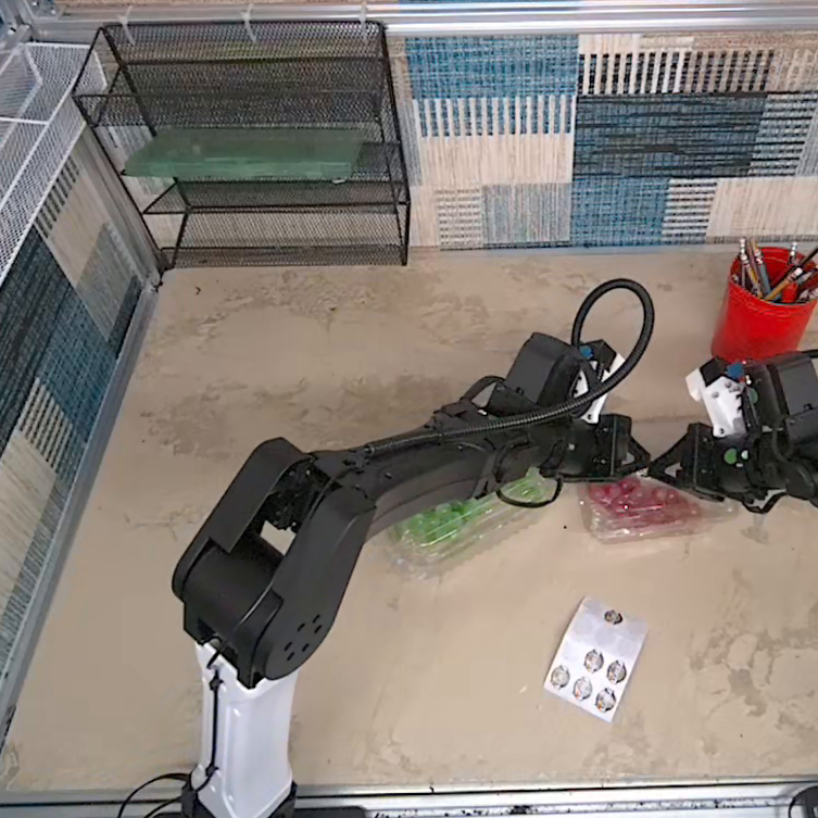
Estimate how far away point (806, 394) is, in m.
0.745
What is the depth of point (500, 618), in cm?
90.0
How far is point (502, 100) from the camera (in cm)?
108.0
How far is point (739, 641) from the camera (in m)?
0.874
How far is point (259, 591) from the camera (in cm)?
51.1
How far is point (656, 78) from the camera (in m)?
1.061
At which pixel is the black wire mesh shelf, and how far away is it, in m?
(284, 146), 0.999 m
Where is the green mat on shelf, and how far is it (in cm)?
(180, 154), 99.3 cm
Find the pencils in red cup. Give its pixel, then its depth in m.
(802, 280), 0.985 m
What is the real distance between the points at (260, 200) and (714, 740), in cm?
89.5
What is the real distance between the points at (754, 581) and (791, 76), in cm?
63.0
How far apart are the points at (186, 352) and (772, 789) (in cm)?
87.8
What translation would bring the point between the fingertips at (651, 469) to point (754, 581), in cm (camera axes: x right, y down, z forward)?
11.3, 12.3, -0.5
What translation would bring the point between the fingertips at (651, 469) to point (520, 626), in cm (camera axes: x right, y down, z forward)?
-14.5, 16.7, -1.9
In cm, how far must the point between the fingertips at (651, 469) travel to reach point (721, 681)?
22.6
